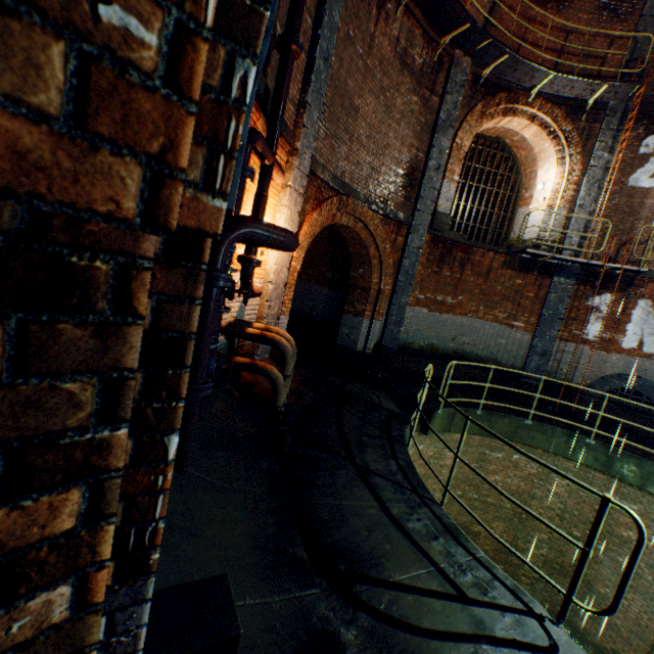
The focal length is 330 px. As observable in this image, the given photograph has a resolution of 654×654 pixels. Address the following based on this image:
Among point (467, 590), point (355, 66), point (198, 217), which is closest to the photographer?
point (198, 217)

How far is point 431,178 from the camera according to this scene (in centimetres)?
1033

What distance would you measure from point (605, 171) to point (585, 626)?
1321cm

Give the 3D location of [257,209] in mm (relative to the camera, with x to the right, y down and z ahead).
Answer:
(-1028, -1718, 4801)

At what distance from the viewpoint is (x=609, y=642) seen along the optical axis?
26.8ft

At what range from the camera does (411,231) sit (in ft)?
34.3

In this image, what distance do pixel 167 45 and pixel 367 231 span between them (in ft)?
31.9

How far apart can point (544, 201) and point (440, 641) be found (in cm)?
1302

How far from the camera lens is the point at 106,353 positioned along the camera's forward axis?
52 cm

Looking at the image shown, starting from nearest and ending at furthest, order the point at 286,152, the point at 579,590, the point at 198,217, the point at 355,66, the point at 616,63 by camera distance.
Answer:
the point at 198,217 → the point at 286,152 → the point at 355,66 → the point at 579,590 → the point at 616,63

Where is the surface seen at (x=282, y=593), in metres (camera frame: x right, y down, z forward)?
(-0.33, 1.98, 2.43)

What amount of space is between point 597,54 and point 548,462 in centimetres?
1272

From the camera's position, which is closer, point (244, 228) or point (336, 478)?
point (244, 228)

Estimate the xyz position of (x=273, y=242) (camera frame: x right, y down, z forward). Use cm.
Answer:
(-52, -82, 319)

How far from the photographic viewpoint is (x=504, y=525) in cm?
947

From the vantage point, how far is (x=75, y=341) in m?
0.49

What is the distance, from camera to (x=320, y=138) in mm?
7281

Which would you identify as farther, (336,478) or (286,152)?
(286,152)

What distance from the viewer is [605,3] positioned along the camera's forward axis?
32.7 feet

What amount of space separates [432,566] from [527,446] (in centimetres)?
759

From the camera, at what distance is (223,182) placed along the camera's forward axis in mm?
786

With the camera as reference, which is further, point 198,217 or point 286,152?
point 286,152

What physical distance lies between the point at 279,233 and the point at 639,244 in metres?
12.7
